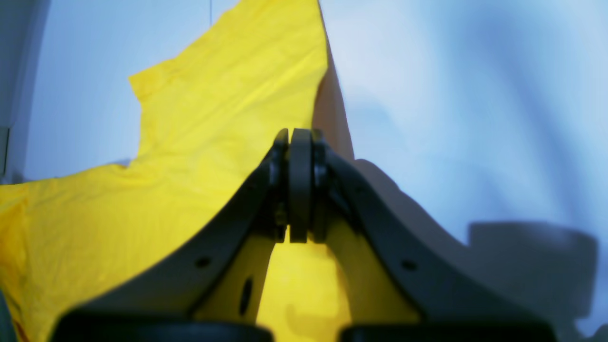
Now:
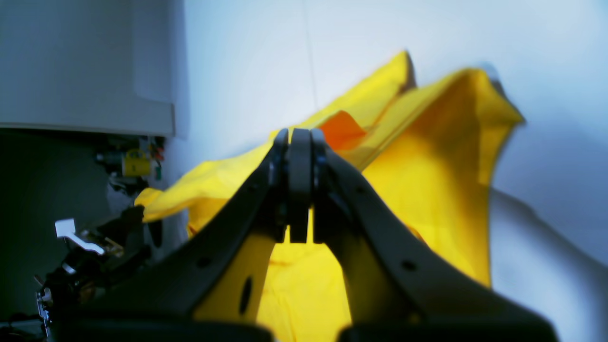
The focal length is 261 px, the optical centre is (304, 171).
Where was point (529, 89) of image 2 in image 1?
out of view
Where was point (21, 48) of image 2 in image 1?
out of view
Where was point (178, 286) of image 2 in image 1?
on the gripper
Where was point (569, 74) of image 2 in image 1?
out of view
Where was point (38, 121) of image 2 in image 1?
out of view
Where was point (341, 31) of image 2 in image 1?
hidden
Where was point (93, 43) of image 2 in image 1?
out of view
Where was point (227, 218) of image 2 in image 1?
on the gripper
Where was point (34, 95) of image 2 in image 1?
out of view
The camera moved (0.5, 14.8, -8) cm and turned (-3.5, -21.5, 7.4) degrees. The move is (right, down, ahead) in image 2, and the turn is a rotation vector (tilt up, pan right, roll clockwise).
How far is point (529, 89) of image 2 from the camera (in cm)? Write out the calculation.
Match in image 1: out of view, so can't triangulate
Depth ≈ 15.1 cm
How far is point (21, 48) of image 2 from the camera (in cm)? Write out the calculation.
Match in image 1: out of view, so can't triangulate
Depth ≈ 59.5 cm
